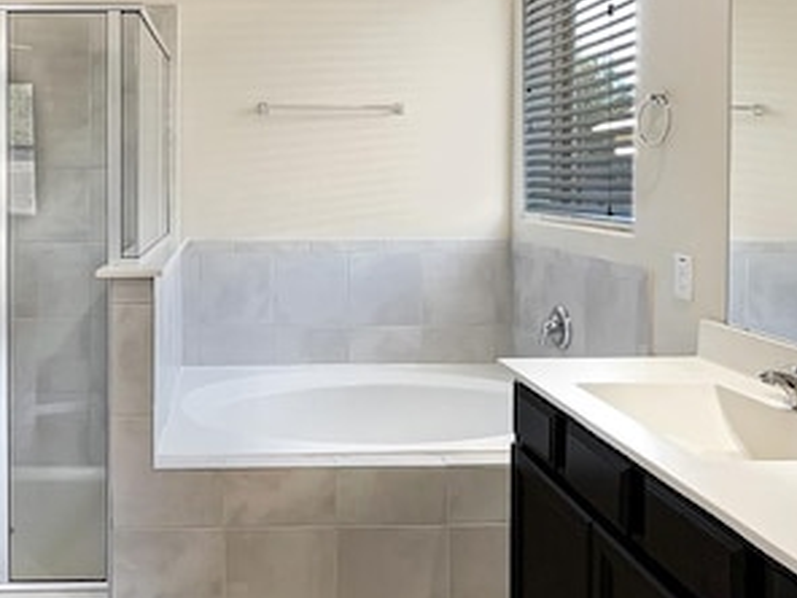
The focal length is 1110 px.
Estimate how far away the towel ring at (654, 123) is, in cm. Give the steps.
Edge pixels: (654, 92), (654, 148)
Physical size ≈ 16.0 cm
Apparent size = 148 − 92 = 56 px
Distance from the camera = focal length × physical size ÷ apparent size = 1110 × 16.0 ÷ 56 = 317.1 cm
